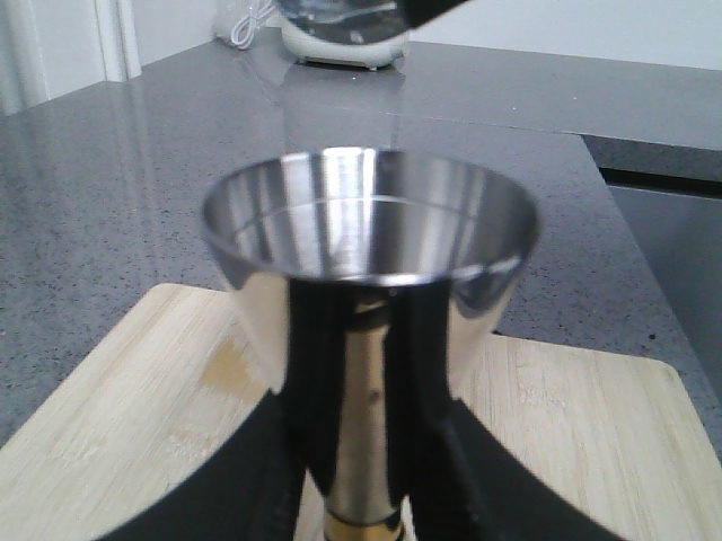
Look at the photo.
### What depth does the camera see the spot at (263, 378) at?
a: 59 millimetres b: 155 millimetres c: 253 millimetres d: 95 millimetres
c: 253 millimetres

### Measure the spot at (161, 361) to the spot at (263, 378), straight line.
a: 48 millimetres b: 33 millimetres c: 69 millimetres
a: 48 millimetres

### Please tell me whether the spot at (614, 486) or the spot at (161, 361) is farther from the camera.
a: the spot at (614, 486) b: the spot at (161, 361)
b: the spot at (161, 361)

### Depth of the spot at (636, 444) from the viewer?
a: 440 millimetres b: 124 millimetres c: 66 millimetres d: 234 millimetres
d: 234 millimetres

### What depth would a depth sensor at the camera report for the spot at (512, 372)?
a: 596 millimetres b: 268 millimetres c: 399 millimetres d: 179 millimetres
b: 268 millimetres

